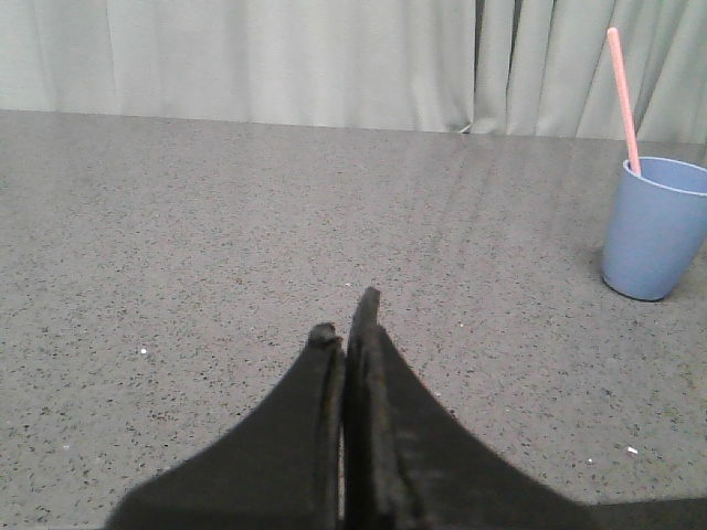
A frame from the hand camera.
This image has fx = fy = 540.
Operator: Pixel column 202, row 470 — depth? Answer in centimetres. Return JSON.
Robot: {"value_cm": 6.4}
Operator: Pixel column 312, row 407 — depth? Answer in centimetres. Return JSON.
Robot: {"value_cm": 8.3}
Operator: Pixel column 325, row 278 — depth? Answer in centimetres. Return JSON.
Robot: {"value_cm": 45.5}
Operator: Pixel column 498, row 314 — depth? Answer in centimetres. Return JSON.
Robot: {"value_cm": 43.0}
